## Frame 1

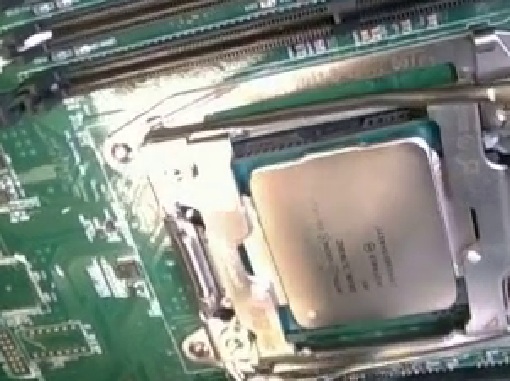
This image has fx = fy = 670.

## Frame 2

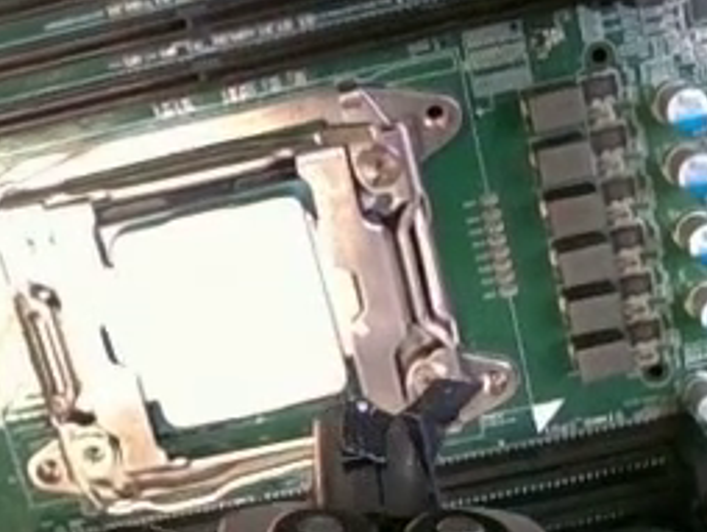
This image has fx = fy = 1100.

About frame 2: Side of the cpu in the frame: left.
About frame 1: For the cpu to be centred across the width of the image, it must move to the left.
